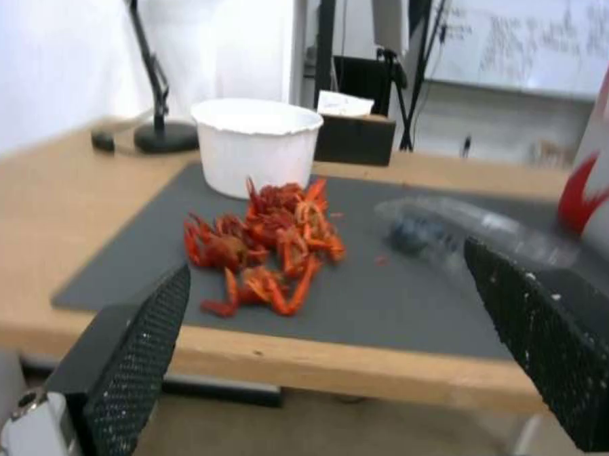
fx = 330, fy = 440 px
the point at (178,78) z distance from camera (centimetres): 86.2
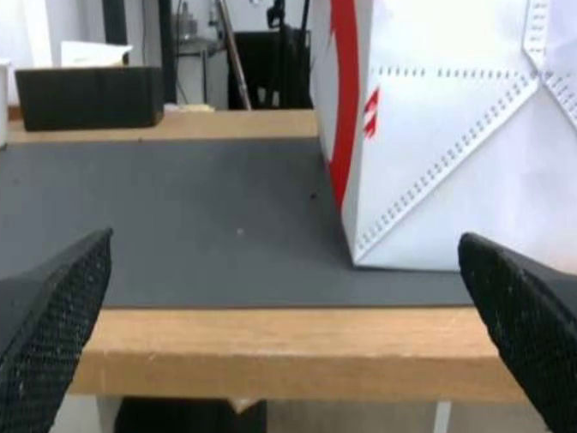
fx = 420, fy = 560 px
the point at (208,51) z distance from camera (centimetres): 192.8
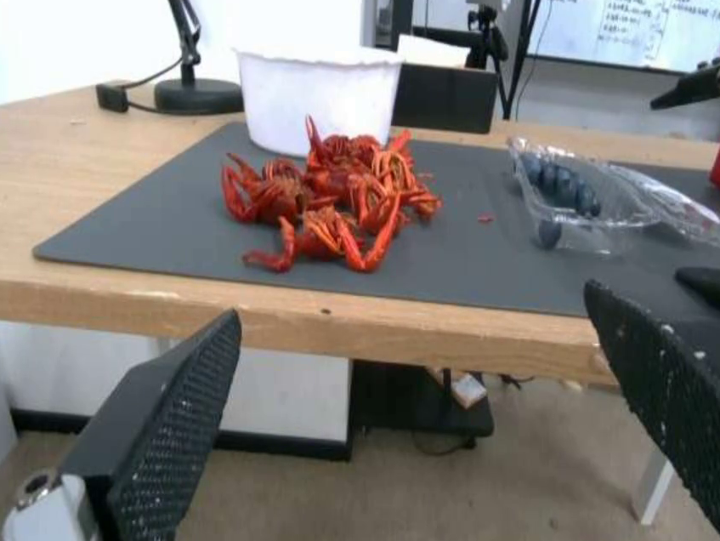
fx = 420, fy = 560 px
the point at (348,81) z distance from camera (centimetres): 46.9
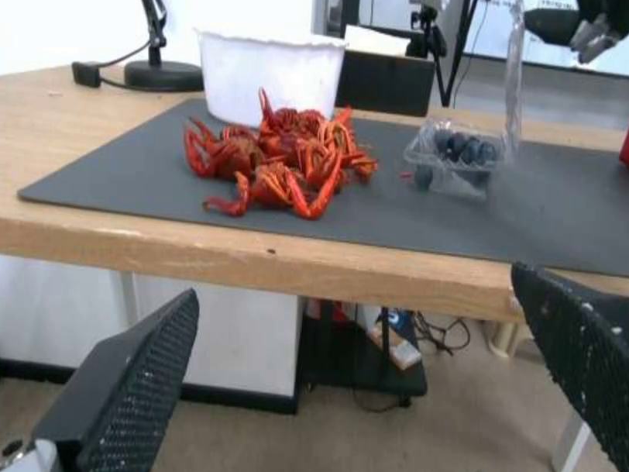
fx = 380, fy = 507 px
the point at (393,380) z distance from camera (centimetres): 121.6
